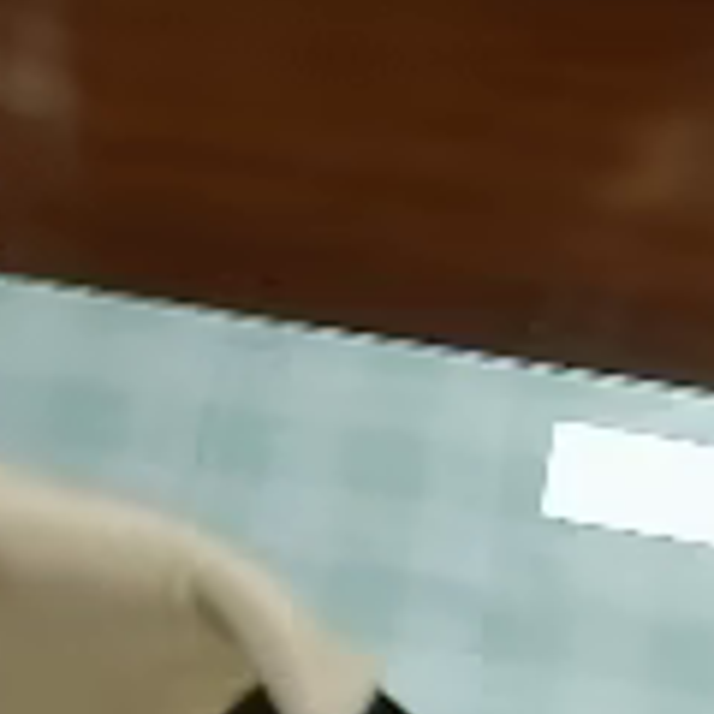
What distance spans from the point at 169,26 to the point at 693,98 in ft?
1.00

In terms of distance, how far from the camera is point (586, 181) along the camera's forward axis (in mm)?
783

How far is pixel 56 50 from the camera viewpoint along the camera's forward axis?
31.91 inches

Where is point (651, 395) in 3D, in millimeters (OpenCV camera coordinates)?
(152, 20, 712)

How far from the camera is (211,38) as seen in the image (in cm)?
81.1

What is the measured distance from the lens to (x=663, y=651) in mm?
628

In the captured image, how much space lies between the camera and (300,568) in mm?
637

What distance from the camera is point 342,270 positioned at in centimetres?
75.6

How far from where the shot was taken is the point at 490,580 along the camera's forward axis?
25.27 inches

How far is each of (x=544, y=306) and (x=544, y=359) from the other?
3.7cm

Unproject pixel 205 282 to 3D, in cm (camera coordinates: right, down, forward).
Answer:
(-8.2, -4.0, 74.1)

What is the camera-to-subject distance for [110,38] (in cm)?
81.3

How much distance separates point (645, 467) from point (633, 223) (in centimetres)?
16.0

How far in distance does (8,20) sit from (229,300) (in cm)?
23.4

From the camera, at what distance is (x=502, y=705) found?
1.989 ft

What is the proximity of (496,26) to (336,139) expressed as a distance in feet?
0.38

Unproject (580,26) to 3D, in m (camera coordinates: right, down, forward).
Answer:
(0.127, -0.187, 0.797)

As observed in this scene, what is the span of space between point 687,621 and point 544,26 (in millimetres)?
356
